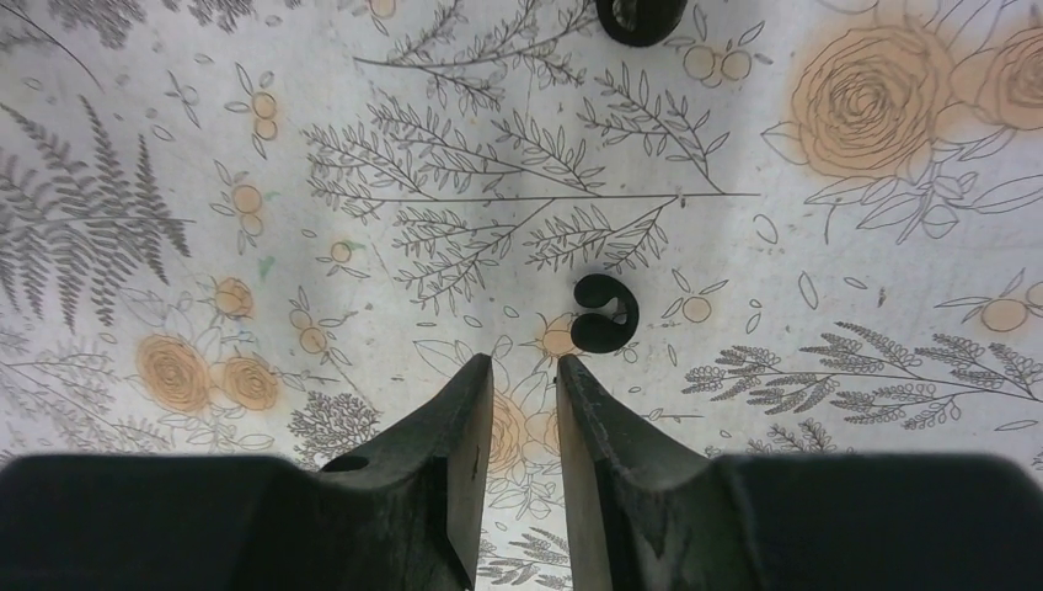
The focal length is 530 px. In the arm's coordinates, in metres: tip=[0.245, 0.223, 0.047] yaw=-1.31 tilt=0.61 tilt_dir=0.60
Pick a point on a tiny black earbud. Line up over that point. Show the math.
Tiny black earbud: at (605, 312)
Spot straight below the gripper: (554, 314)
Gap right in the picture ≈ 0.018 m
Gap up in the picture ≈ 0.002 m
Picture right, in the arm's axes = (cos(yaw), sin(yaw)) = (cos(-1.31), sin(-1.31)) = (0.258, -0.966)
Picture up, in the arm's axes = (-sin(yaw), cos(yaw)) = (0.966, 0.258)
Move = gap right · picture right + gap up · picture up = 0.018 · (0.258, -0.966) + 0.002 · (0.966, 0.258) = (0.007, -0.017) m
Goal = tip + move = (0.245, 0.223) + (0.007, -0.017) = (0.252, 0.206) m
Distance to move = √(0.007² + (-0.017)²) = 0.018 m
Lined up before the move (within 0.02 m)? 0.018 < 0.02, so yes
